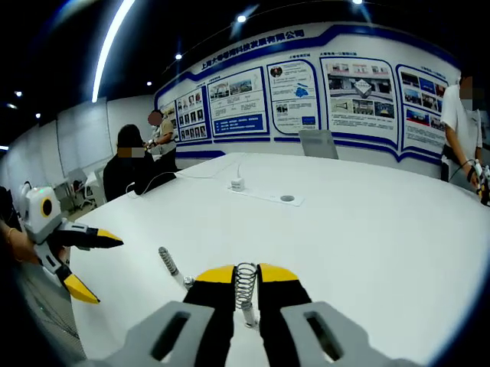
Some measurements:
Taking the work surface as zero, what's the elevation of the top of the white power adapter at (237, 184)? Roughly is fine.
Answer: 4 cm
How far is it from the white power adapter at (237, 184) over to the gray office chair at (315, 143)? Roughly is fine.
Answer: 106 cm
